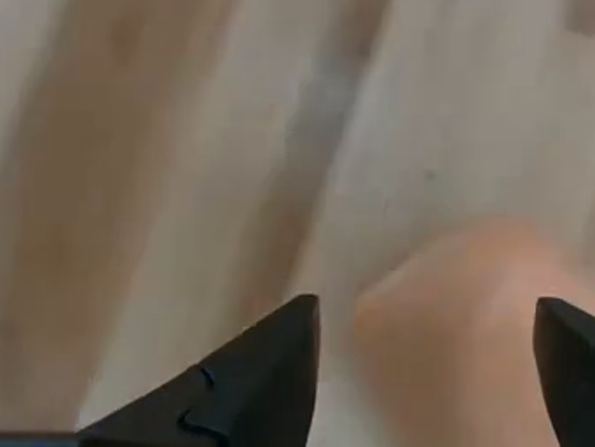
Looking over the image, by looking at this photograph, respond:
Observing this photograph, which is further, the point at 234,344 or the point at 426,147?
the point at 426,147

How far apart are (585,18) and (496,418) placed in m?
0.138

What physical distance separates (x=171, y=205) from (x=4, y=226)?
0.142 feet

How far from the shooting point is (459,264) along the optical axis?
17.6cm

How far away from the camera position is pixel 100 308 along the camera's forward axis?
16.6cm

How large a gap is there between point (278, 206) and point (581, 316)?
0.100m

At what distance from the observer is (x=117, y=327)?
0.167 meters

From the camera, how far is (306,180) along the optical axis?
6.74 inches

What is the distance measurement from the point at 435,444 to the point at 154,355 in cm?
9.0

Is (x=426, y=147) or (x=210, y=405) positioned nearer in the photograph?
(x=210, y=405)

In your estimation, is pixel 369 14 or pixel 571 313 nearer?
pixel 571 313

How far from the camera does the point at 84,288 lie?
16.6cm

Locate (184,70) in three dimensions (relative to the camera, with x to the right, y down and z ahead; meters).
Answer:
(-0.032, -0.044, 0.168)

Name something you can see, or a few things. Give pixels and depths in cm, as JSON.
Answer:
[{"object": "cup", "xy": [468, 318], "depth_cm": 17.6}]

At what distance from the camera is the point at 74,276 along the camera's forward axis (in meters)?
0.166

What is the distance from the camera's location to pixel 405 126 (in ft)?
0.570

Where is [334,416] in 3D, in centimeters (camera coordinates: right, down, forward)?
(1.2, 5.9, 17.2)

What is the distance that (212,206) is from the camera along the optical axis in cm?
16.9
